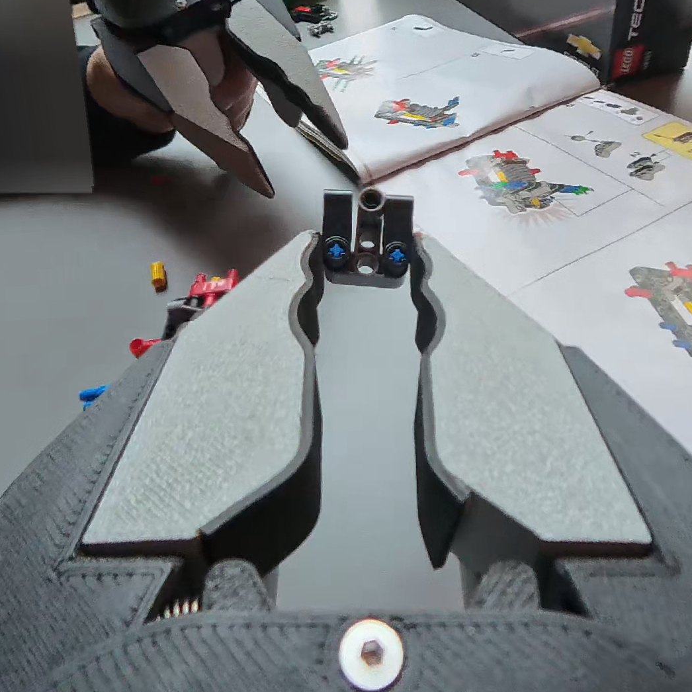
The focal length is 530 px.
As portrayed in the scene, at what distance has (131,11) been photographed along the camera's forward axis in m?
0.269

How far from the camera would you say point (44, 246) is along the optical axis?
1.164ft

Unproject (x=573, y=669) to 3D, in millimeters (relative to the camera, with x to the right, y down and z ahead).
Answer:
(21, 29, 52)

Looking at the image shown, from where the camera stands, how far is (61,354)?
0.283 metres

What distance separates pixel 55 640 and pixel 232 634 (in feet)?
0.063

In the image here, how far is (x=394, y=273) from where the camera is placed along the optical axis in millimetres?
142

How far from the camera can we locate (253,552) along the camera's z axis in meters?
0.072

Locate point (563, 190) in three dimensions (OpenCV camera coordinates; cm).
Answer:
(12.2, -8.9, 28.6)

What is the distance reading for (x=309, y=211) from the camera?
1.074 feet

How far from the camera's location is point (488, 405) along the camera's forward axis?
83 mm

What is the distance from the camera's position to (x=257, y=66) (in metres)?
0.281

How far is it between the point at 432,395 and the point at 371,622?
0.121 feet

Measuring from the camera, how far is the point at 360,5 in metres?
0.573

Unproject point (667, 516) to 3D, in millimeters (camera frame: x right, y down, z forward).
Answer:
(40, 21, 68)
